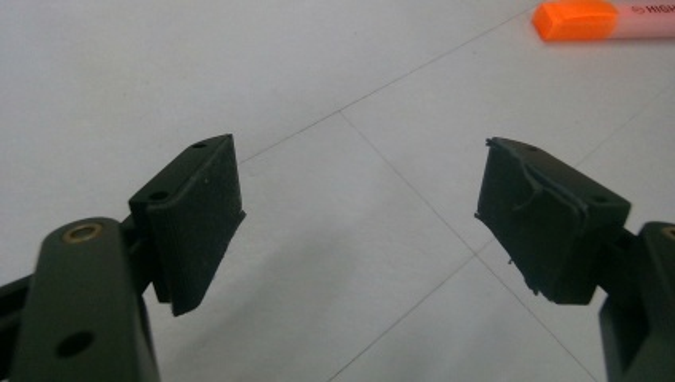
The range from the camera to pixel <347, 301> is 0.129 m.
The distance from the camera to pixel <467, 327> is 0.127 m.
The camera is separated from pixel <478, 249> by 0.143 m.
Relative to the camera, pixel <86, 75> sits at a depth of 0.175 m.
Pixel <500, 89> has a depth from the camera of 0.189 m.
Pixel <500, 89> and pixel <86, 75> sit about 0.218 m from each other.
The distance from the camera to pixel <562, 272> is 0.074 m.
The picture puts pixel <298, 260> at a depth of 0.136 m.
